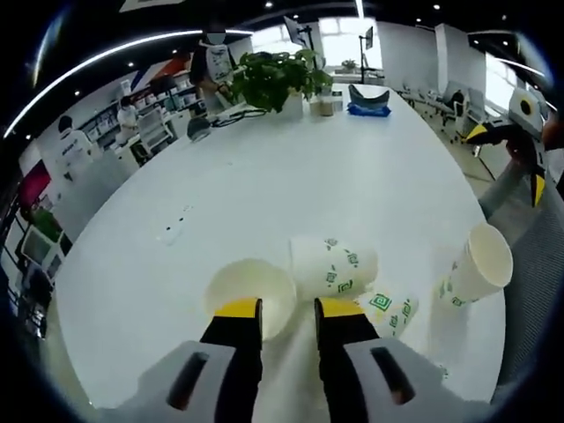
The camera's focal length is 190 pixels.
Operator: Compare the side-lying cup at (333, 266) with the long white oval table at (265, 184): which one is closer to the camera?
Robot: The side-lying cup
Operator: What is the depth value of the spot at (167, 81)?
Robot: 255 cm
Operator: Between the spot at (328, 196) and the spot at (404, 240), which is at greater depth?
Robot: The spot at (328, 196)
